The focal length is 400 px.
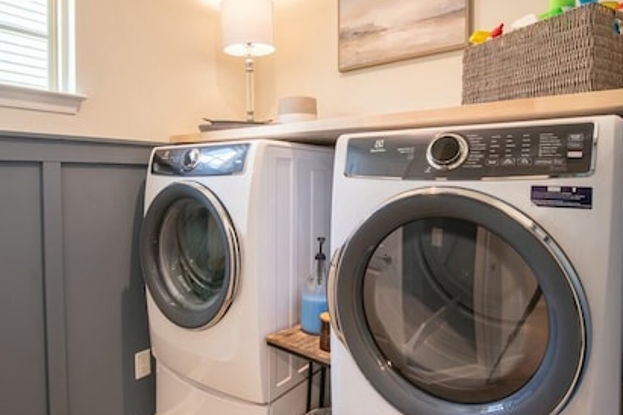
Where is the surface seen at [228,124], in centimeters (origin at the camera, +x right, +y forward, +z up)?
(-37, 173, 36)

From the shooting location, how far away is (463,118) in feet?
3.13

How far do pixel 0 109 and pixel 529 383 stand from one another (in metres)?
1.71

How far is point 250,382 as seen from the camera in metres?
1.29

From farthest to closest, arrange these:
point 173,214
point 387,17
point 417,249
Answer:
point 387,17, point 173,214, point 417,249

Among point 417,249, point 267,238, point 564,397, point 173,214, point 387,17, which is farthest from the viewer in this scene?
point 387,17

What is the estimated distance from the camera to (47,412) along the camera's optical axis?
1.49 meters

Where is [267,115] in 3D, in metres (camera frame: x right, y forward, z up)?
(-0.25, 2.29, 0.53)

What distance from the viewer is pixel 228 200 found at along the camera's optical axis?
127cm

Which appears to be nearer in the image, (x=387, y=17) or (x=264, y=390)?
(x=264, y=390)

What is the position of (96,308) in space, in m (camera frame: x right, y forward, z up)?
(-0.86, 1.60, -0.40)

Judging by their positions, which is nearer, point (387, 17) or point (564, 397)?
point (564, 397)

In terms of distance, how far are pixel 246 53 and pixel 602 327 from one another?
1.76m

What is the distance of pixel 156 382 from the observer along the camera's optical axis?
5.61 ft

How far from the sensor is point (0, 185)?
1.34 meters

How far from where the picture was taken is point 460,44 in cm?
163

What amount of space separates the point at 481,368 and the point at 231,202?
81cm

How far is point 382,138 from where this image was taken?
0.97 metres

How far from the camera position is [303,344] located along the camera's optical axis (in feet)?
4.10

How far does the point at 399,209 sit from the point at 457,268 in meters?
0.18

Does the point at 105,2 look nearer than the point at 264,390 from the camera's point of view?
No

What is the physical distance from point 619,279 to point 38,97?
1.75m

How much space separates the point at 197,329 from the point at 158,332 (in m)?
0.25
